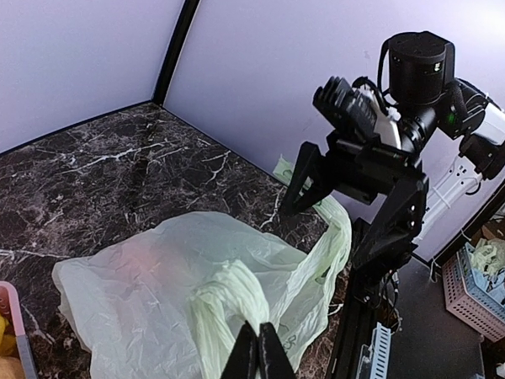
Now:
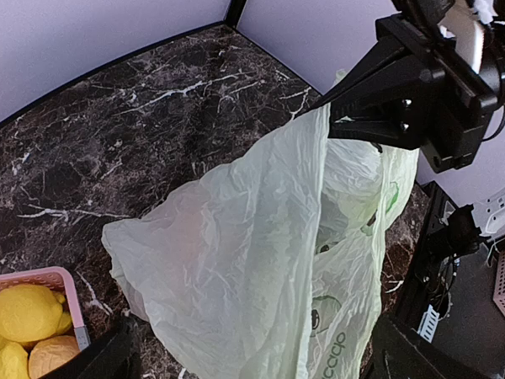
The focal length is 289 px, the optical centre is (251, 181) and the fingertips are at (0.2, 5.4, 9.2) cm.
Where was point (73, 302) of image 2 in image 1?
[17, 316]
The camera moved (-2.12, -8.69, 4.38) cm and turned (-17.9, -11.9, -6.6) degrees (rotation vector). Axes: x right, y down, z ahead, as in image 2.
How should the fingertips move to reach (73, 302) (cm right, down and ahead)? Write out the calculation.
Same point in image 1: (17, 316)
Lens distortion: significant, but it mostly cancels in the depth
With the camera's turn undone = (17, 316) rotated by (17.9, 11.9, 6.6) degrees = (109, 189)
Parallax in y = 189 - 302 = -113 px
Pixels from centre = 189 - 181 = 8 px
Depth = (focal length · move down - pixels from centre · move ahead) / parallax = (289 · (-8.69) - 8 · 4.38) / (-113) = (-2511.41 - 35.04) / (-113) = -2546.45 / (-113) = 22.5 cm
Right of the camera ≈ -17.1 cm
Down from the camera ≈ 11.7 cm
From the fingertips = (right, down, depth) - fingertips = (-17.1, 11.7, 22.5) - (0.2, 5.4, 9.2) = (-17.3, 6.3, 13.3) cm
Between the fingers? no
